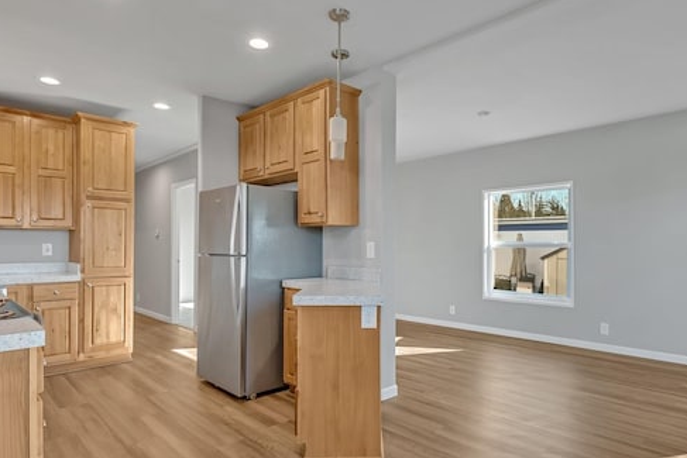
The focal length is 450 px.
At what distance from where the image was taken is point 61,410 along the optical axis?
128 inches

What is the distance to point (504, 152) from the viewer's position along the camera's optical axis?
5862 millimetres

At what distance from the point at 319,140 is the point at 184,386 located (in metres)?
2.32

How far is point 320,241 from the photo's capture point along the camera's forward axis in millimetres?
3923

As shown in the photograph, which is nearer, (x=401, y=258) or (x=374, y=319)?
(x=374, y=319)

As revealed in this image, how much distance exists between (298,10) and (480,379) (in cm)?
320

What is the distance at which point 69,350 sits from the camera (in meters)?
4.31

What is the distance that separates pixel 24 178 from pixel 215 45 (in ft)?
8.14

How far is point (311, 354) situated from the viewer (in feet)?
8.21

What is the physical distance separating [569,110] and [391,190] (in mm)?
2313

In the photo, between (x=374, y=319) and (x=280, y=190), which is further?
(x=280, y=190)

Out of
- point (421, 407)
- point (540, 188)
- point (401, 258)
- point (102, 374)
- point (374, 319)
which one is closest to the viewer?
point (374, 319)

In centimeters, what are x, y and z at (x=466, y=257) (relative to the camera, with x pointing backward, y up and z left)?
(-624, -40, -175)

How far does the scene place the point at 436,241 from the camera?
6663mm

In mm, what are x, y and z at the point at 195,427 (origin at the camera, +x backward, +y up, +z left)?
(-2921, -1287, 951)

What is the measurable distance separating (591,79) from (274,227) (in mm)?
2883

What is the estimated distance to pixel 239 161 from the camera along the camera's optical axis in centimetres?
448

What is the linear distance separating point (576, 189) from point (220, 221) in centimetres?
402

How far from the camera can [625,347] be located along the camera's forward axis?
15.2 feet

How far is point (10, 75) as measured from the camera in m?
3.86

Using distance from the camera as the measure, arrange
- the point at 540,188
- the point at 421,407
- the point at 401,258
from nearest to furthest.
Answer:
1. the point at 421,407
2. the point at 540,188
3. the point at 401,258

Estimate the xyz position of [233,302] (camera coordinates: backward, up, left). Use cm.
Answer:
(-350, -57, 84)

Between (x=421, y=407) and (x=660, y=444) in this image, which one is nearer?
(x=660, y=444)
